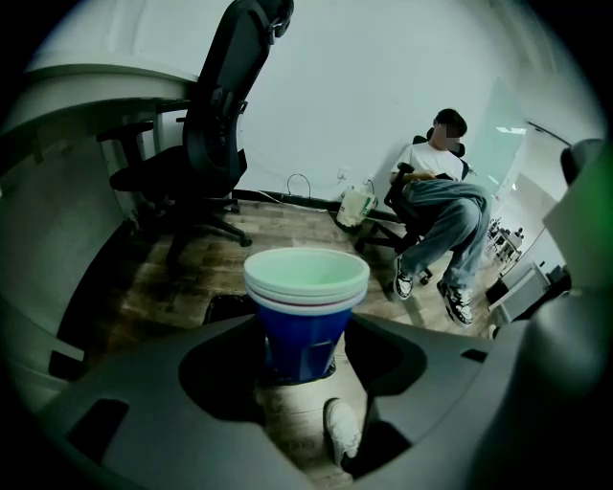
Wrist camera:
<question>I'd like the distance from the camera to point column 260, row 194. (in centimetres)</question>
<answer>112.9 centimetres</answer>
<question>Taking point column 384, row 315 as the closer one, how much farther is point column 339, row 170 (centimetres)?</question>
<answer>41.6 centimetres</answer>
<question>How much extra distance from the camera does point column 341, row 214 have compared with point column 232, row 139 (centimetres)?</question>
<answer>69.0 centimetres</answer>
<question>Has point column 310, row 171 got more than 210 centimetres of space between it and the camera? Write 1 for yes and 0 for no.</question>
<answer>0</answer>
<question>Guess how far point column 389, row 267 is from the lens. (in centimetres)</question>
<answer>96.9 centimetres</answer>
